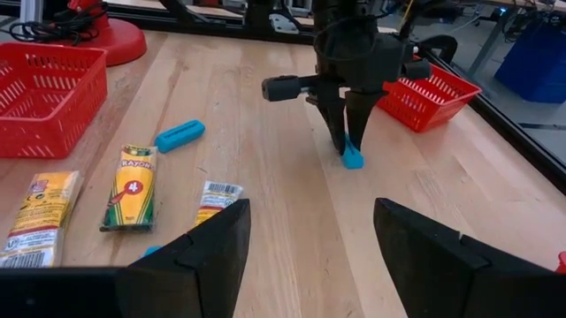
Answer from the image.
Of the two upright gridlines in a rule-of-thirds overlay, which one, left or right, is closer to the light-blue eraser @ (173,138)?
left

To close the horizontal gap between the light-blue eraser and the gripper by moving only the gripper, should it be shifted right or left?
left

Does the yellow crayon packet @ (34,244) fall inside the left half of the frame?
yes

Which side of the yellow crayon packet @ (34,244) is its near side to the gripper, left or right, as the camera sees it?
right

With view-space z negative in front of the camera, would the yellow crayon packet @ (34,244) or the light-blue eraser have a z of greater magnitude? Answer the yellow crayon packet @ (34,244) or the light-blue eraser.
the light-blue eraser

